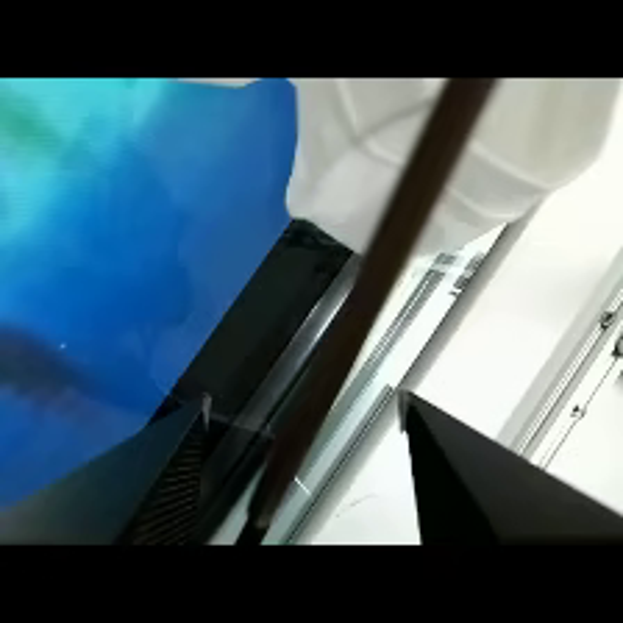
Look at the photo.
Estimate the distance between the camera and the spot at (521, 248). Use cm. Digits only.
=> 35.0
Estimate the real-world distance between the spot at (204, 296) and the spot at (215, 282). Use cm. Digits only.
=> 0.8
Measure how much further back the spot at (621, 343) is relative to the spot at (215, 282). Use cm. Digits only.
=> 5.3
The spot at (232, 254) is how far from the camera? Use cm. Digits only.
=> 30.5
